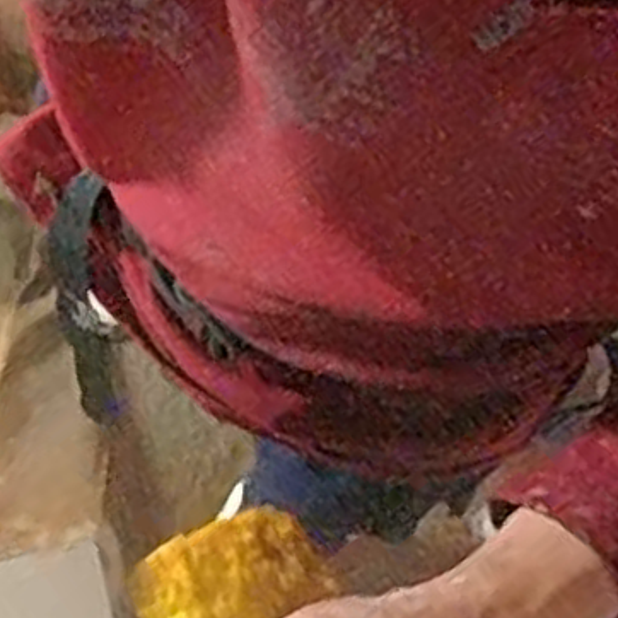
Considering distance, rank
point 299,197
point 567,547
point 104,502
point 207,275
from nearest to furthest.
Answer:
point 299,197 < point 567,547 < point 207,275 < point 104,502

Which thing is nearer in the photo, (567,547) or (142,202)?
(567,547)

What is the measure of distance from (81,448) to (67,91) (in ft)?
3.18

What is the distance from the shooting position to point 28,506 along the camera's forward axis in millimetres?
1279

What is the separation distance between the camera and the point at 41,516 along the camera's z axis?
1278 millimetres

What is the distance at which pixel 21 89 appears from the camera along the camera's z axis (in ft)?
4.54

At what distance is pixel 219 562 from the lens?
37.6cm

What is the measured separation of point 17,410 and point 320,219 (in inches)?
41.26

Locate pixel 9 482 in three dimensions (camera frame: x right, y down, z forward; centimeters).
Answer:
(-34.9, 20.3, 128.6)

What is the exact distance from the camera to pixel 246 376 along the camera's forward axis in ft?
1.71

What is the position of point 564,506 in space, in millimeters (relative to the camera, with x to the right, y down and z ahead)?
(86, 67, 396)

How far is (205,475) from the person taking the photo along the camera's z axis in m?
1.36

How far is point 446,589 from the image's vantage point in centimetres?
35.5

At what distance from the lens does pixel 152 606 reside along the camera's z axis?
1.211 feet

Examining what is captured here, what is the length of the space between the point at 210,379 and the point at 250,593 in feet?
0.62

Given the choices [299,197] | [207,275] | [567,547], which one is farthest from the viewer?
[207,275]

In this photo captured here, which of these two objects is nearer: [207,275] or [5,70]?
[207,275]

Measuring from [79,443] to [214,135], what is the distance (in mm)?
987

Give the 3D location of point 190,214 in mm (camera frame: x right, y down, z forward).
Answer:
(-45, -36, 423)

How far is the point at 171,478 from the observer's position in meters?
1.35

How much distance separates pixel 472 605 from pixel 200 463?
3.381 ft

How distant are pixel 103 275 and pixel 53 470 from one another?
0.77m

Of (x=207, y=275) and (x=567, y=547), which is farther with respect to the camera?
(x=207, y=275)
